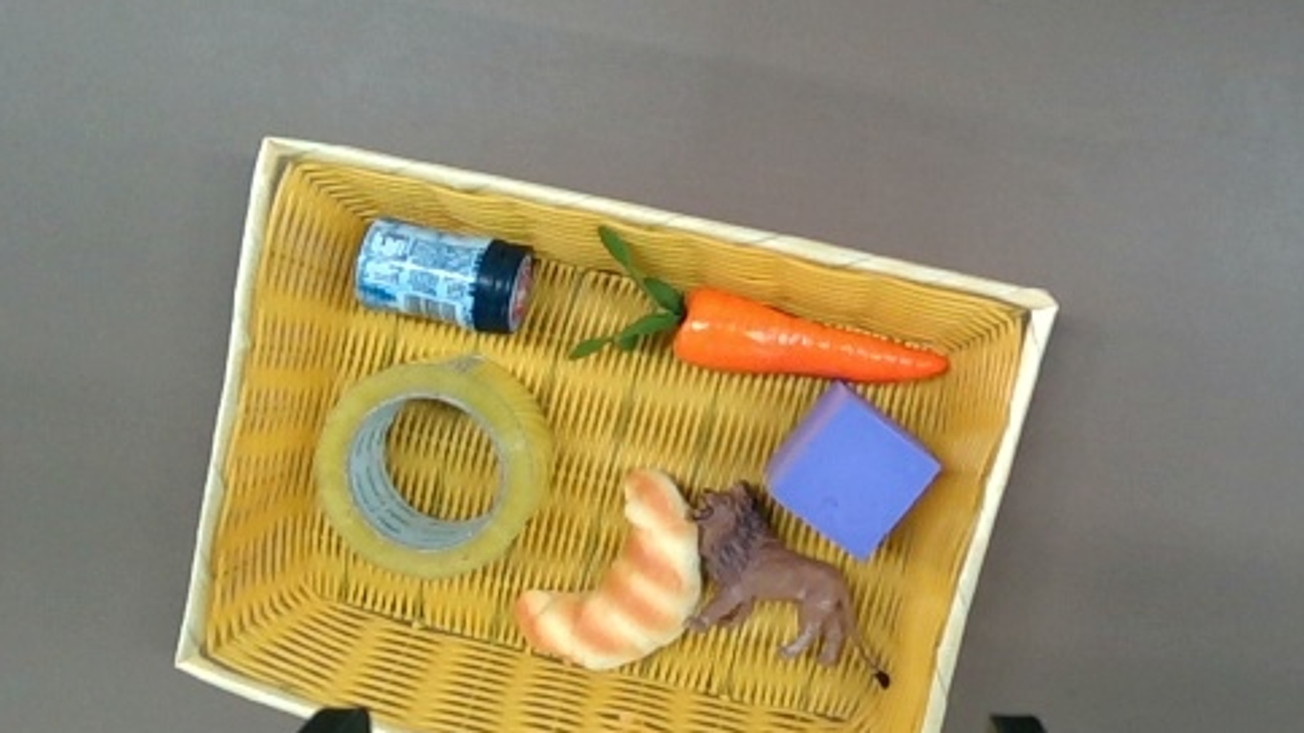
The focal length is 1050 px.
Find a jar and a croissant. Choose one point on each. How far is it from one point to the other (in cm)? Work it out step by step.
Jar: pixel (440, 276), depth ≈ 51.4 cm
Croissant: pixel (615, 583), depth ≈ 54.9 cm
Offset in the image plane ≈ 17.9 cm
Depth offset = 54.9 - 51.4 = 3.5 cm
Distance = √(offset in the image plane² + depth offset²) = √(17.9² + 3.5²) = 18.2 cm
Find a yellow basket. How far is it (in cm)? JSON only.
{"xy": [230, 459], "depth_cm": 52.3}
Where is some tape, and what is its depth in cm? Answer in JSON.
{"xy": [429, 464], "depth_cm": 57.7}
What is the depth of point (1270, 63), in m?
0.543
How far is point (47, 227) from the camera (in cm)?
56.9
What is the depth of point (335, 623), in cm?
57.9
